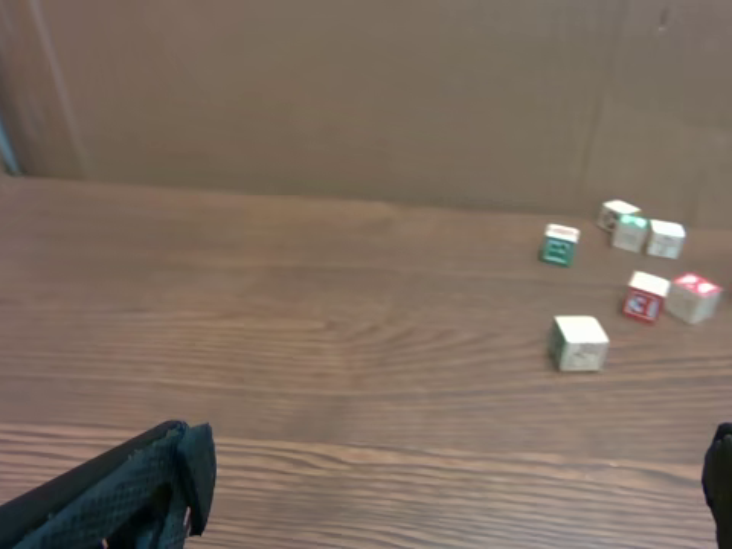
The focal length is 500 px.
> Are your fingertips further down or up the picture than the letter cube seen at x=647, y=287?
Down
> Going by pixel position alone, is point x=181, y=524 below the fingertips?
Yes
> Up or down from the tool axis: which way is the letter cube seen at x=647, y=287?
Down
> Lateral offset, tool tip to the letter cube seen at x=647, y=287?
Right: 17.4 centimeters
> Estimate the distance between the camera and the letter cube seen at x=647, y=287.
Roughly 41.9 centimeters
